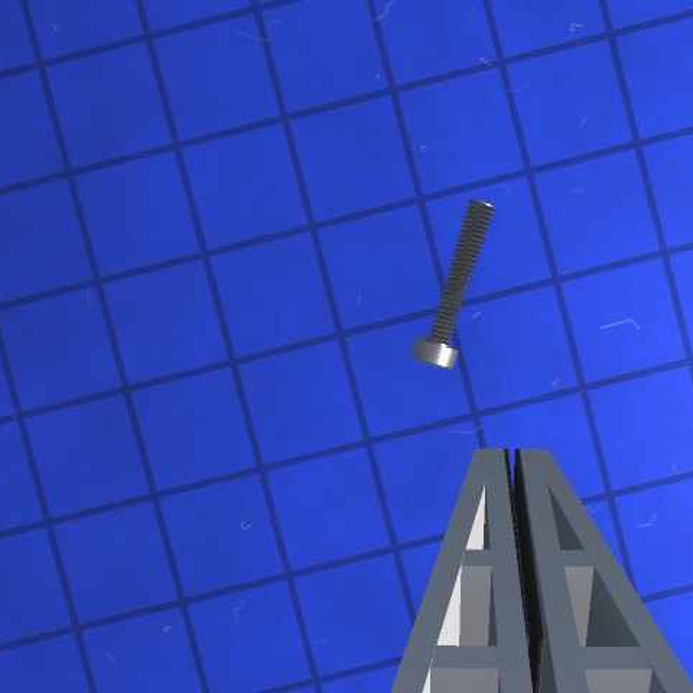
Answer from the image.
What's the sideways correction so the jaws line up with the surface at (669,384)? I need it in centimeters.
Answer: I'd say 8.5 cm to the right.
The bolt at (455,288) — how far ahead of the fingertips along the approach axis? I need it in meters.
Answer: Roughly 0.240 m.
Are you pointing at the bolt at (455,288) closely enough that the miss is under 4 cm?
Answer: Nope.
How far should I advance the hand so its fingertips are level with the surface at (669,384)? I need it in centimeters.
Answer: Still 23.4 cm.
